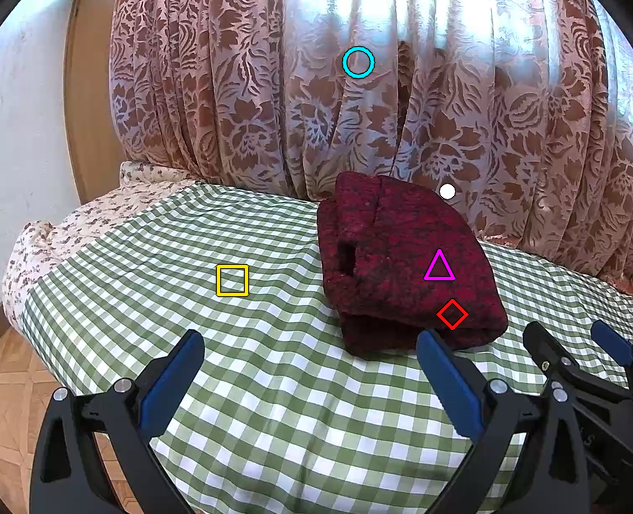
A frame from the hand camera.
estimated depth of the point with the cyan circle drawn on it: 0.365m
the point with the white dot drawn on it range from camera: 0.509m
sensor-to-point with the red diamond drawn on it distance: 0.211m
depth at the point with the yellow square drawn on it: 0.351m
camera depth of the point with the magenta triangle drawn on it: 0.232m
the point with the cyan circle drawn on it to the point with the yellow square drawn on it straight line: 0.430m
